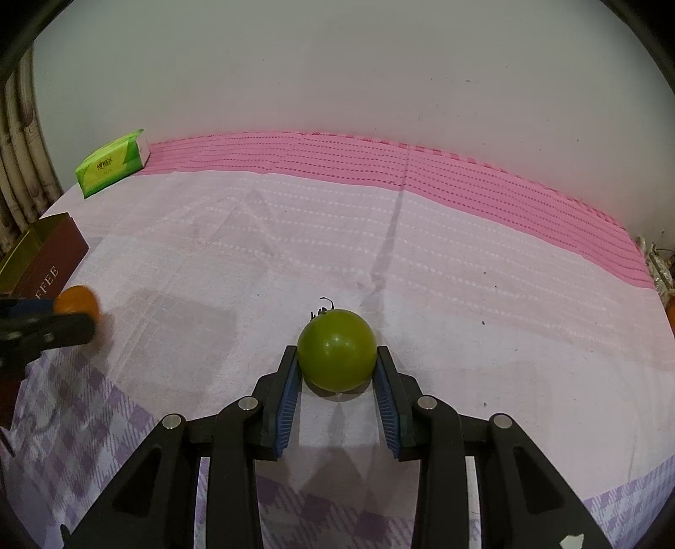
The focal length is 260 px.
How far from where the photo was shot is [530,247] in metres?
0.194

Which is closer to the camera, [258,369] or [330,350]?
[330,350]

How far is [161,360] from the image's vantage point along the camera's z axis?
0.120 metres

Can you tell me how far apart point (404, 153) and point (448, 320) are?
249 millimetres

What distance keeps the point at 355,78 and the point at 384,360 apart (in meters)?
0.357

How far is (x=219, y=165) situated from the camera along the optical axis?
0.280m

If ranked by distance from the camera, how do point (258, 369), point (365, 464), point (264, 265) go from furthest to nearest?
point (264, 265) > point (258, 369) > point (365, 464)

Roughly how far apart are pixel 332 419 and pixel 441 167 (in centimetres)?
30.1

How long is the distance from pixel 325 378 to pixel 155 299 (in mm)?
132

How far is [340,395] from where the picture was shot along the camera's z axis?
0.115 metres

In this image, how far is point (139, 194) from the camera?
0.248 metres

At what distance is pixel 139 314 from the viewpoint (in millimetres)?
139

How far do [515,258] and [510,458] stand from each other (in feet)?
0.612

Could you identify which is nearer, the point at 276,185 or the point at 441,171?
the point at 276,185

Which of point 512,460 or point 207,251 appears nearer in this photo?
point 512,460

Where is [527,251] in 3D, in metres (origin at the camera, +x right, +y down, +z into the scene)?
(0.177, -0.033, 0.190)

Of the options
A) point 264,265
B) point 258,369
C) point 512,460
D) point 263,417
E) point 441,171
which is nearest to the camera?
point 512,460

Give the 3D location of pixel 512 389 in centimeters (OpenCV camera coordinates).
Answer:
(9.9, 5.7, 11.3)

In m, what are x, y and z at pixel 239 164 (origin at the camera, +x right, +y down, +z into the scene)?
(-0.117, -0.149, 0.276)

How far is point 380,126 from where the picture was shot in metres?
0.316

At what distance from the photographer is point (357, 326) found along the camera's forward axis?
103 millimetres

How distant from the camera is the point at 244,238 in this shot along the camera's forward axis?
0.187 m

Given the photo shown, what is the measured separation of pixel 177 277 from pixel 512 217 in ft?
1.036
